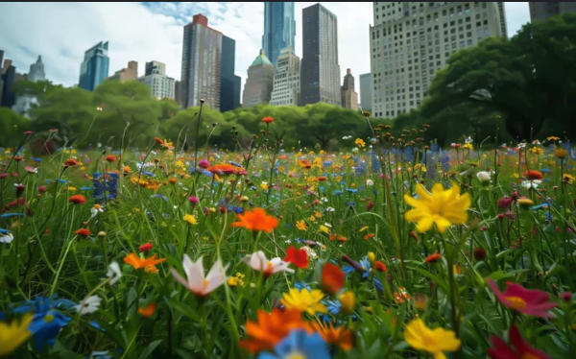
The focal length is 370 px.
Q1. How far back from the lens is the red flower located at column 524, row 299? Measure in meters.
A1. About 0.370 m.

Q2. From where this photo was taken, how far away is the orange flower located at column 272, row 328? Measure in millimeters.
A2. About 287 mm.

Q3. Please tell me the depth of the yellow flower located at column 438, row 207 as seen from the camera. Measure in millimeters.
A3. About 385 mm.

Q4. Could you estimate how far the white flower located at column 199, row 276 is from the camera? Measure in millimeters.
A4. About 370 mm.

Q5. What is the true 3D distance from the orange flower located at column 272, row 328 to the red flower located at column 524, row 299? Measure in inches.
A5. About 10.3 in.

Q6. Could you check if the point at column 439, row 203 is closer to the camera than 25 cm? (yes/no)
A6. No.

